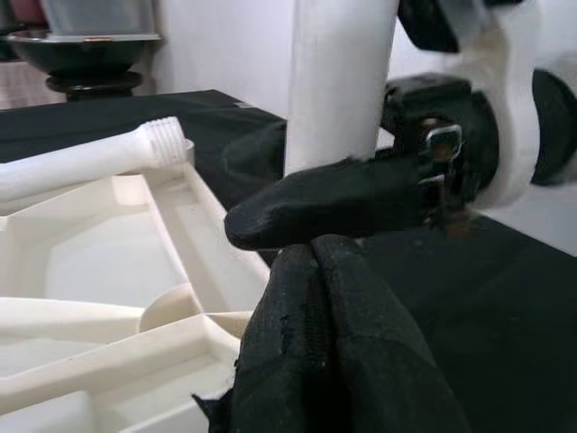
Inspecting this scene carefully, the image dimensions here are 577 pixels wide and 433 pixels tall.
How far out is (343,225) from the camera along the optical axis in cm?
13.0

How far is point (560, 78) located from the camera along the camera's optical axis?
135 millimetres

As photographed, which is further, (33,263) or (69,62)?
(69,62)

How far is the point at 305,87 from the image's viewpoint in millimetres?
126

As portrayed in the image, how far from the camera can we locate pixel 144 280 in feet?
0.857

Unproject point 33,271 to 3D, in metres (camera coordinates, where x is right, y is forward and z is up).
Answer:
(-0.188, 0.263, -0.038)

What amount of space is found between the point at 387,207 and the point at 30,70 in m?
1.235

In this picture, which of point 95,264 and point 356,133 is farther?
point 95,264

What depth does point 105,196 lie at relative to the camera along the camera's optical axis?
0.334 meters

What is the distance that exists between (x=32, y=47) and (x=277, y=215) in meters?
1.010

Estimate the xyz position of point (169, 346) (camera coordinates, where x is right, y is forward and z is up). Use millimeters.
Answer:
(-62, 181, -63)

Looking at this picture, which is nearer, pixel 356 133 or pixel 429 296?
pixel 356 133

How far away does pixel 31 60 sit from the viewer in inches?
34.24

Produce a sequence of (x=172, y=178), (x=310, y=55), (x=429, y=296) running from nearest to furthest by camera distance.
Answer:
1. (x=310, y=55)
2. (x=429, y=296)
3. (x=172, y=178)

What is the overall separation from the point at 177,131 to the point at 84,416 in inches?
10.69

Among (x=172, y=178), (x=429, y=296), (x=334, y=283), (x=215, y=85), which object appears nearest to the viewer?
(x=334, y=283)

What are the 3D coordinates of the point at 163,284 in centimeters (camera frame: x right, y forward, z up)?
(-9.2, 25.9, -4.7)

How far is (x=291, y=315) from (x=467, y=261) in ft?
0.932

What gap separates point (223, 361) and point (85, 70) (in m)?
0.941

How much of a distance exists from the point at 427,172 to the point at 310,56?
0.189 feet

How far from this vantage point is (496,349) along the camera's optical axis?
22.8 centimetres

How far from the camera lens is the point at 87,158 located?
328mm

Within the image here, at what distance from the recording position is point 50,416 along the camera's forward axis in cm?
14.5
